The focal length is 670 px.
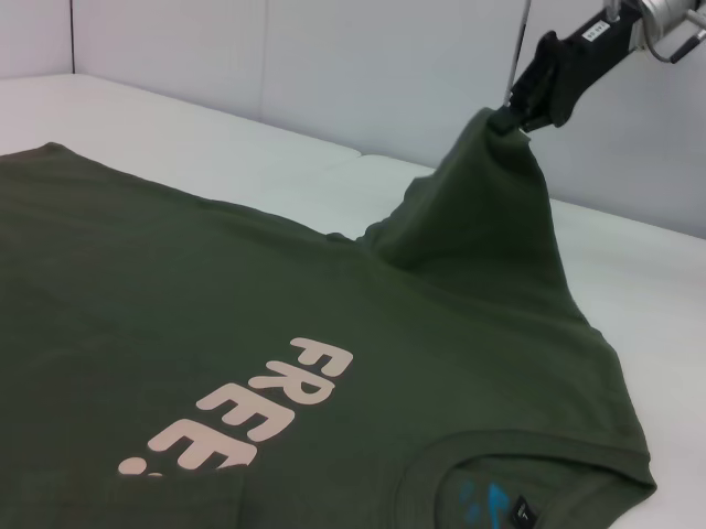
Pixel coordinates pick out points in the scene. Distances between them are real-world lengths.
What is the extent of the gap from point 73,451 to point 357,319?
8.75 inches

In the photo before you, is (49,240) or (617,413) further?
(49,240)

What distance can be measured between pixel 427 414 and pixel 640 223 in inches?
20.65

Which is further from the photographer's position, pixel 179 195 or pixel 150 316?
pixel 179 195

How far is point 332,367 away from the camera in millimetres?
439

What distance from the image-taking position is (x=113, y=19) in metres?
1.07

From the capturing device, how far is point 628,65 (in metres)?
0.77

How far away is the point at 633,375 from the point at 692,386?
40 mm

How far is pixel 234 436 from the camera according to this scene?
367 mm

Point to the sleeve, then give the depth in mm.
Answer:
(475, 209), 552 mm

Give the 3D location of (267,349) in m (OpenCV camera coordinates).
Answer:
(-0.052, 0.055, 0.449)

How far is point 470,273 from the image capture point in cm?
56.5

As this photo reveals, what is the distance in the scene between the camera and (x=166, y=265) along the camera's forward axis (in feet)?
1.78

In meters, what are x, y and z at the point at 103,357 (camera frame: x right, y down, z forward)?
(-0.150, 0.055, 0.419)

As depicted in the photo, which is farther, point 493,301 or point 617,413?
point 493,301

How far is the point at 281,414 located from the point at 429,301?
0.605 ft

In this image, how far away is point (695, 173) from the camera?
0.78 m

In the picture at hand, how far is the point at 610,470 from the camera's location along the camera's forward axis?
0.38 metres
